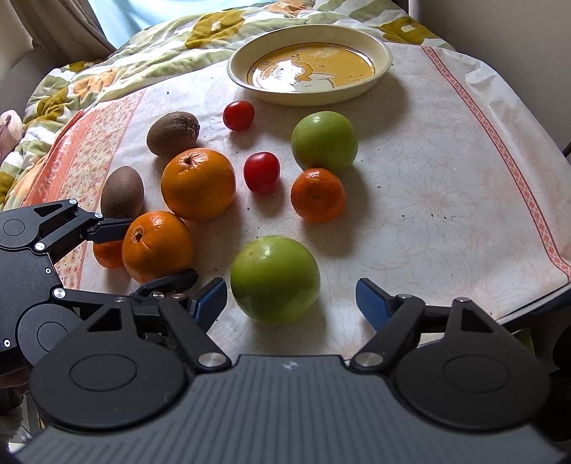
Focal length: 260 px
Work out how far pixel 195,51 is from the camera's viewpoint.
0.76 meters.
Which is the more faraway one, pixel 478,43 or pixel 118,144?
Pixel 478,43.
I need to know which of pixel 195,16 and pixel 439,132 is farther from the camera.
Pixel 195,16.
